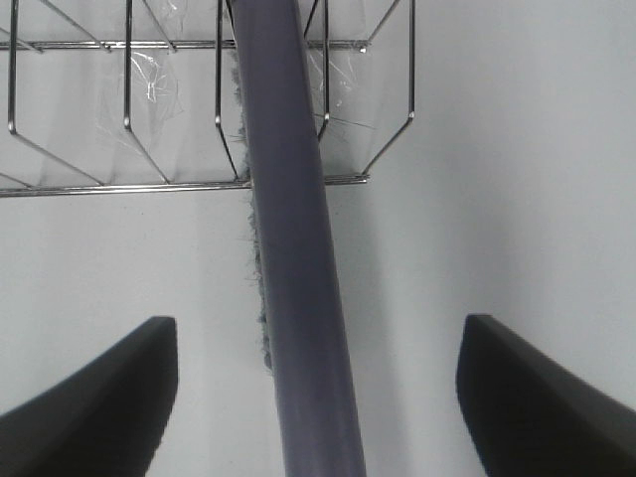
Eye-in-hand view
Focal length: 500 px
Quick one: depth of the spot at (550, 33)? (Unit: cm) About 32.4 centimeters.
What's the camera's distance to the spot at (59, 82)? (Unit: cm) About 29.4 centimeters.
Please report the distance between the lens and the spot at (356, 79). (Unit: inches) About 12.3 inches.
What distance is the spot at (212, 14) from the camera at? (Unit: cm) About 30.7 centimeters.
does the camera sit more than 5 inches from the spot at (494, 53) Yep.
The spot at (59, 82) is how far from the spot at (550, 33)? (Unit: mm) About 306 millimeters.
